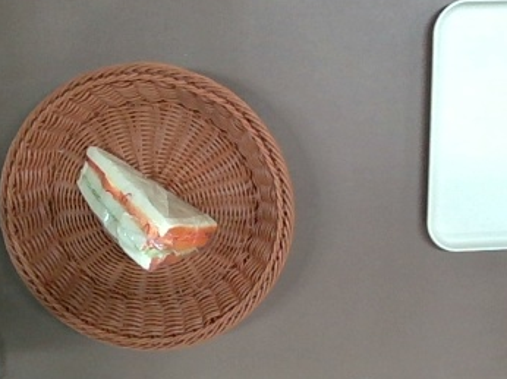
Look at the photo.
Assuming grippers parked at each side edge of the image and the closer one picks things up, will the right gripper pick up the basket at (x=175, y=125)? No.
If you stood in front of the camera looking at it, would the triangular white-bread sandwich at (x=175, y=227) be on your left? No.
